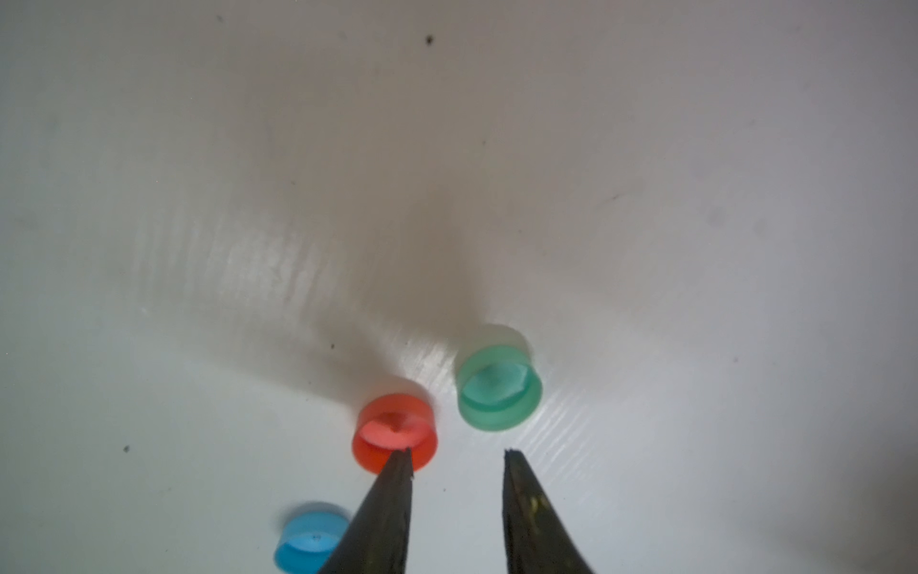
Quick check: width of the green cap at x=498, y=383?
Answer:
2.7 cm.
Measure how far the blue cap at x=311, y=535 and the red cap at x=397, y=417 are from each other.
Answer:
6.0 cm.
